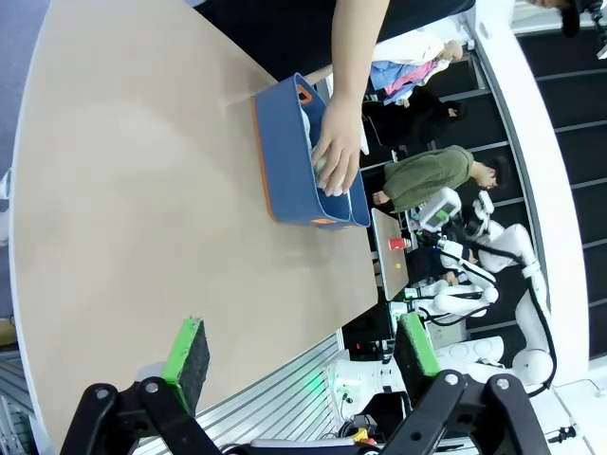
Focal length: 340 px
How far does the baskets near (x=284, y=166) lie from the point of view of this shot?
Approx. 586 millimeters
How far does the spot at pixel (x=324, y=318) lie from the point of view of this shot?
Approx. 783 millimeters
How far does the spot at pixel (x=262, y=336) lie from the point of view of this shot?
Approx. 548 millimeters
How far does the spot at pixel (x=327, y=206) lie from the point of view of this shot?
Approx. 742 millimeters
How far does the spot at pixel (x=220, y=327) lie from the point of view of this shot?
Approx. 454 millimeters
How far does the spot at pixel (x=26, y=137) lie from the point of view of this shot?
Approx. 228 millimeters
